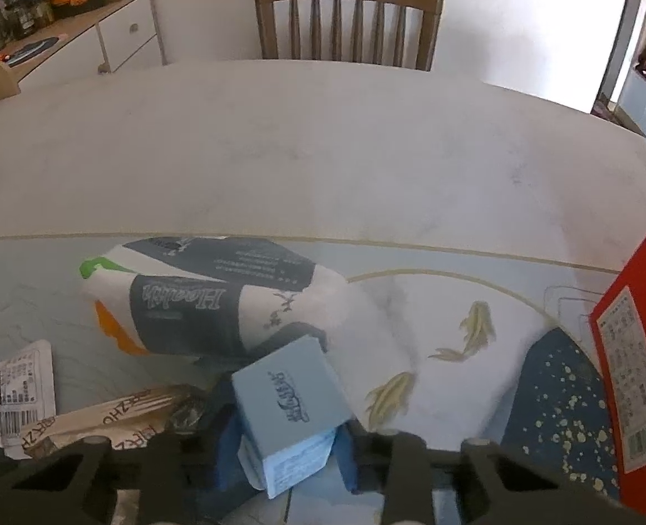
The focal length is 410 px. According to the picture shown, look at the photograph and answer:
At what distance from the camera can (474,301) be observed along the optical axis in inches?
9.37

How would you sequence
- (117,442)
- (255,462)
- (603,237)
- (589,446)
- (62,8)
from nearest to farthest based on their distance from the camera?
(255,462) < (117,442) < (589,446) < (603,237) < (62,8)

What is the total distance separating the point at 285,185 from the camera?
30.0 cm

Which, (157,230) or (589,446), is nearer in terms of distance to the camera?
(589,446)

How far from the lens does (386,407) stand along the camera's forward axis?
0.193 meters

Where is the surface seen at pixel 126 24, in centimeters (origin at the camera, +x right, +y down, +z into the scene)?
(-44.2, -58.4, 78.6)

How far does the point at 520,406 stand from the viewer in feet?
0.635

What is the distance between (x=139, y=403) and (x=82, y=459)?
0.336 feet

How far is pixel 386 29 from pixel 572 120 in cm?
69.2

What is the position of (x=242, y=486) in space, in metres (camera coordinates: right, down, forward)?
(-0.035, 0.099, 0.162)

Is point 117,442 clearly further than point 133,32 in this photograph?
No

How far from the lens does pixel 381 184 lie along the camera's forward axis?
0.305 m

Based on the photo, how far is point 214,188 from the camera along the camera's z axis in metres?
0.298

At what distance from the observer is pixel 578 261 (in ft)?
0.875

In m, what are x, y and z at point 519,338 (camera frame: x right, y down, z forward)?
(0.117, 0.041, 0.222)

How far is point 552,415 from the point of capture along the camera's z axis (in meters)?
0.190

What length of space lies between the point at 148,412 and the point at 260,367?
0.077 metres

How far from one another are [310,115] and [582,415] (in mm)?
325

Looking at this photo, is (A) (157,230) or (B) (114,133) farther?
(B) (114,133)

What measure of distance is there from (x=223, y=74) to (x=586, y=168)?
0.405 m

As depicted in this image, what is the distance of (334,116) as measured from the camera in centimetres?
37.2

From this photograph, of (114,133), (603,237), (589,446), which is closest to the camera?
(589,446)

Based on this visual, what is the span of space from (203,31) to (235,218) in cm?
98.2
